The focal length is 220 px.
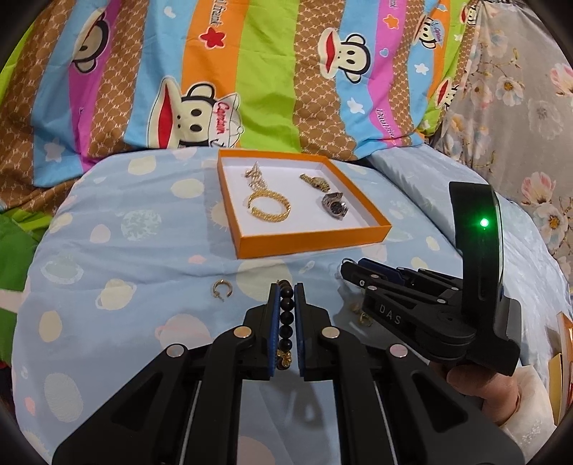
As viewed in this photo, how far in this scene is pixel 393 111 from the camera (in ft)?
2.074

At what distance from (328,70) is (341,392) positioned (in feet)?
2.256

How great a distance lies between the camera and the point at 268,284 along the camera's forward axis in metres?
0.205

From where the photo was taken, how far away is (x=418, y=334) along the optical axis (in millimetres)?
100

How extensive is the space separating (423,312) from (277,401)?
0.392 feet

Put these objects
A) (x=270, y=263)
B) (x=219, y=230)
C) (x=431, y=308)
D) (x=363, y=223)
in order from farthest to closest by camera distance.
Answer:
(x=363, y=223), (x=219, y=230), (x=270, y=263), (x=431, y=308)

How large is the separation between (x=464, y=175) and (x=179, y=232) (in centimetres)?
106.0

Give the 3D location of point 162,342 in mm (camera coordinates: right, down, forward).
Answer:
(-98, 87, 139)

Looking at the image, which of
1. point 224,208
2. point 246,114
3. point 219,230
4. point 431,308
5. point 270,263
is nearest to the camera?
point 431,308

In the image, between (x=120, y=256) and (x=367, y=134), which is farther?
(x=367, y=134)

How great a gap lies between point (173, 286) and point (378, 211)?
279mm

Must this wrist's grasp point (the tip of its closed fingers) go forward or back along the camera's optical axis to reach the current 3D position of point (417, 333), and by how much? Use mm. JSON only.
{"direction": "back", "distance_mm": 30}

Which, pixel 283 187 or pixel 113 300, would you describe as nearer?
pixel 113 300

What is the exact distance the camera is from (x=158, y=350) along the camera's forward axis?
0.437 feet

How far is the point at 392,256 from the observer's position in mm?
278

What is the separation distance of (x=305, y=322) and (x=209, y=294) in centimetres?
12.7

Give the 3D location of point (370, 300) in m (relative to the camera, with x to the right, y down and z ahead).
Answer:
(0.056, 0.045, 0.136)

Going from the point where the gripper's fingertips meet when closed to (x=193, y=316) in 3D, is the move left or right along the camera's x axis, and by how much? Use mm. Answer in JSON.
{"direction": "left", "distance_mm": 78}

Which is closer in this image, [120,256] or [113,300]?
[113,300]

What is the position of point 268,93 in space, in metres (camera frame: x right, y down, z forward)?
(-0.041, -0.323, 0.438)

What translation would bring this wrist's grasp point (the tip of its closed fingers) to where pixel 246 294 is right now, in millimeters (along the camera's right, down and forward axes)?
(-35, 21, 62)

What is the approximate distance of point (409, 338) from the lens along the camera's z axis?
104 mm

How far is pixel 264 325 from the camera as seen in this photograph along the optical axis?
8.1cm

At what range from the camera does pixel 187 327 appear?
0.509ft

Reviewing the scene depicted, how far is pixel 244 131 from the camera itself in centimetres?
45.9

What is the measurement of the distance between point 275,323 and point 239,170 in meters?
0.307

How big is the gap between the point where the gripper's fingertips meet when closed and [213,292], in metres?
0.087
